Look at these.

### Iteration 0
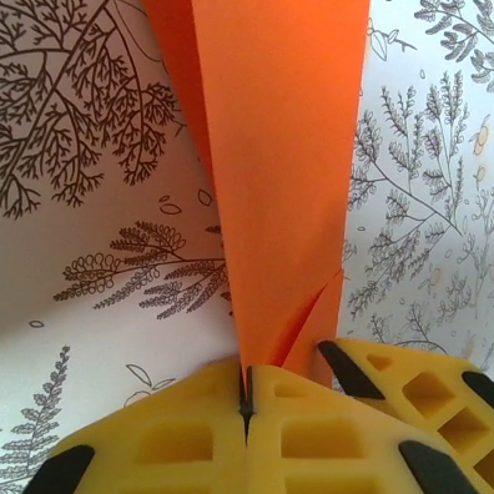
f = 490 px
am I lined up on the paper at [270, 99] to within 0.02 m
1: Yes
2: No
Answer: 2

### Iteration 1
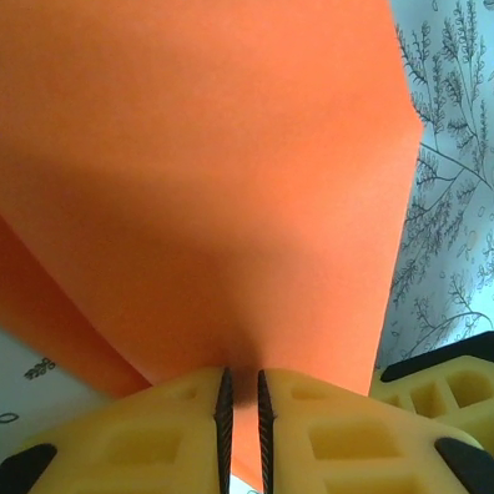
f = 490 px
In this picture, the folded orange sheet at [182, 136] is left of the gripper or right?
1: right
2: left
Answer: 2

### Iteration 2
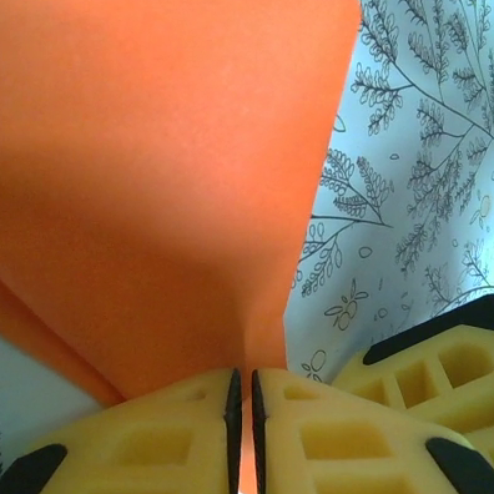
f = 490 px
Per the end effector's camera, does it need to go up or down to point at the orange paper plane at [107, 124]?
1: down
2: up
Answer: 2

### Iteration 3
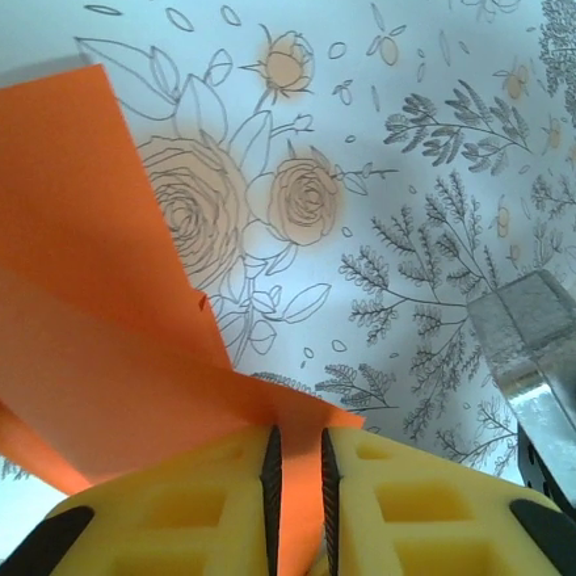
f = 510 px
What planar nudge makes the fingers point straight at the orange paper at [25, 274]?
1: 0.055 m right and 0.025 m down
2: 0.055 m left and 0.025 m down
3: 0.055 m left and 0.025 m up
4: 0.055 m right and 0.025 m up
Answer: 3

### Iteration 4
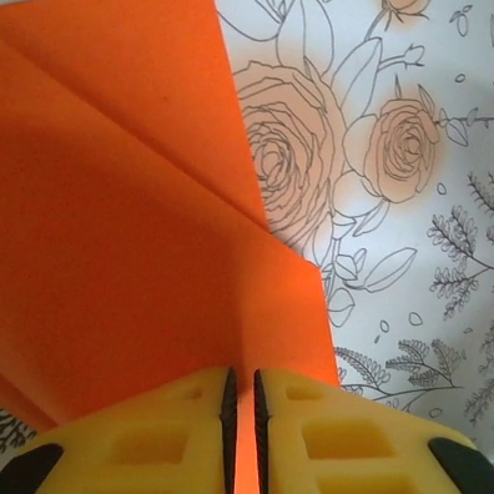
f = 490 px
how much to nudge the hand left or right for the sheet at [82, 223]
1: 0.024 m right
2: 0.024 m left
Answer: 2
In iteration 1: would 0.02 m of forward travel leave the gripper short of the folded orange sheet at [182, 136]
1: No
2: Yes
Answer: 1
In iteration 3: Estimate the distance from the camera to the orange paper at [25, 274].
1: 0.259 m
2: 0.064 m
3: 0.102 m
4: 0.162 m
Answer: 3
